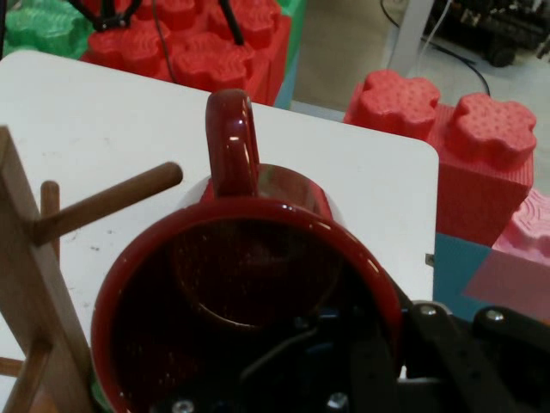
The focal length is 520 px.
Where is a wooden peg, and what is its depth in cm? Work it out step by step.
Location: (107, 201)
Endpoints: (32, 235), (180, 169)
Size in pixels = √((180 - 32)² + (235 - 169)²) = 162 px
True size ≈ 6.5 cm
Distance = focal length · true size / size in pixels = 520 · 6.5 / 162 = 20.9 cm
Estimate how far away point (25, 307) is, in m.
0.23
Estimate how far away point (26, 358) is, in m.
0.24
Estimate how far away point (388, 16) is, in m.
1.88
